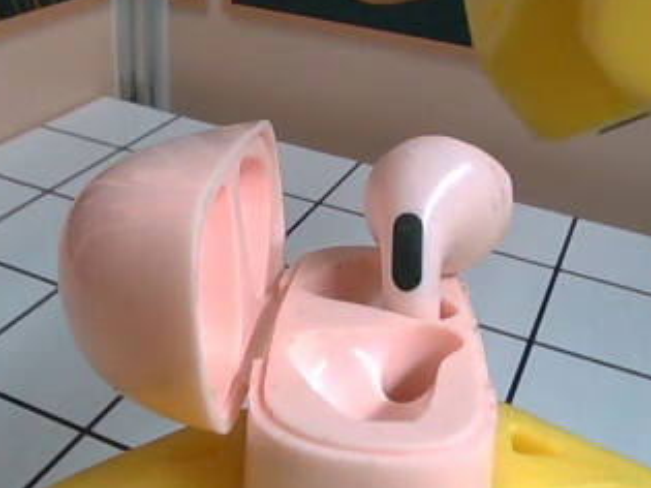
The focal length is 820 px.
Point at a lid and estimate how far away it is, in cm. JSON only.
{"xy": [170, 251], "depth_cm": 6.2}
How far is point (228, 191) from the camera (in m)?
0.077
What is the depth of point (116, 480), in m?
0.072
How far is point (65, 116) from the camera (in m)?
0.816
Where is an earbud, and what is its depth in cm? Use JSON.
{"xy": [437, 195], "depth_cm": 8.5}
